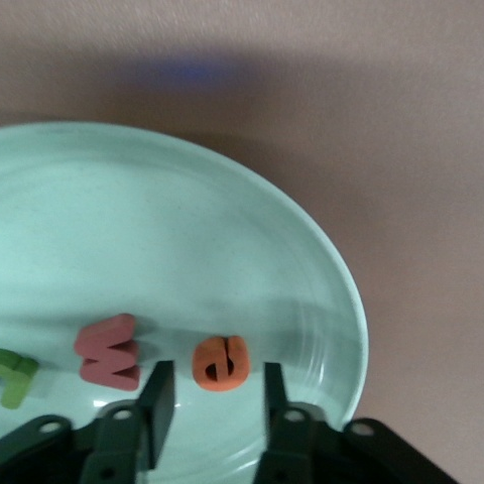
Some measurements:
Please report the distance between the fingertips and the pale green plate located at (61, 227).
It's 90 millimeters.

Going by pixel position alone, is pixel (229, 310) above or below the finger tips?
In the picture, pixel (229, 310) is above the finger tips.

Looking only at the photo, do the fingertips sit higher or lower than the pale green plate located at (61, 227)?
The fingertips are lower in the photo.

